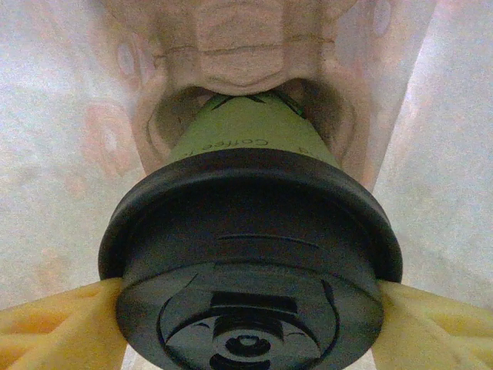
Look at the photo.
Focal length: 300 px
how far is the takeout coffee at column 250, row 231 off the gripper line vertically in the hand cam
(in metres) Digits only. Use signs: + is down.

-0.034

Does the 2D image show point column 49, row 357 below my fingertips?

yes

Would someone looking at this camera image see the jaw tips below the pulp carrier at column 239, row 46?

yes

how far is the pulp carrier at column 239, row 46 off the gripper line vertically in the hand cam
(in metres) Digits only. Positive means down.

-0.068

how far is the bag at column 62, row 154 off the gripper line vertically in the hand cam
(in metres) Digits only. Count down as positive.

-0.035

